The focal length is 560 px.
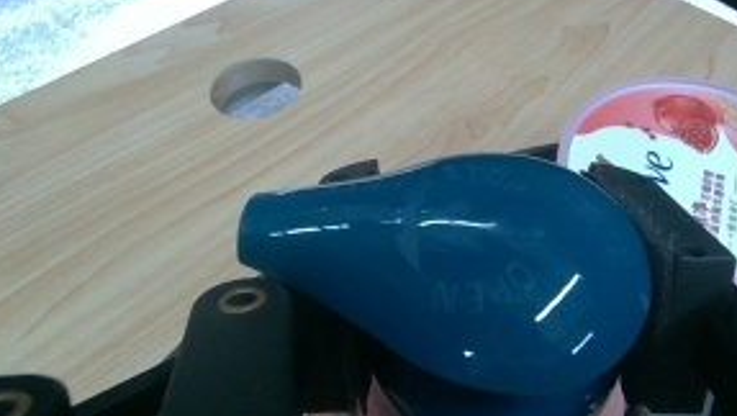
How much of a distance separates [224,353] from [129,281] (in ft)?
0.663

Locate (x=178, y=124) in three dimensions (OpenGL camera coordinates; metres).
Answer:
(-0.098, 0.044, -0.304)

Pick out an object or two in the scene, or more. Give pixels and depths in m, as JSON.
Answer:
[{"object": "pink-lidded tub", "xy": [720, 183], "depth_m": 0.164}, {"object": "glossy blue teardrop cap", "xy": [453, 268], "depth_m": 0.068}]

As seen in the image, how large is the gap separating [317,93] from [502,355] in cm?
26.1

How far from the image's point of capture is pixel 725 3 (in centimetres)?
103.6

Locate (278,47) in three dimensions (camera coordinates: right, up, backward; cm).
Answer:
(-5.2, 9.6, -33.7)

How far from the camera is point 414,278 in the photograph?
0.069 metres

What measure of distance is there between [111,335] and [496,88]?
8.62 inches

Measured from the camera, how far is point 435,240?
70 mm

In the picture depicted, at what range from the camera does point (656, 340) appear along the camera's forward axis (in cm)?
7.2

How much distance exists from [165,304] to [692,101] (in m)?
0.219

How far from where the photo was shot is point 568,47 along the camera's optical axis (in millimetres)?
319

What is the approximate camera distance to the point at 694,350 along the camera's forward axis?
0.072 meters

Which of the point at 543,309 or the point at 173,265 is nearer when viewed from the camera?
the point at 543,309

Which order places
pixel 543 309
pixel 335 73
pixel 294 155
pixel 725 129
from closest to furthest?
pixel 543 309
pixel 725 129
pixel 294 155
pixel 335 73

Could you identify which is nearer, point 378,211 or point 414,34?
point 378,211

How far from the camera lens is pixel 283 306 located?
7.3cm

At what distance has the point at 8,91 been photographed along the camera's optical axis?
1.262 m
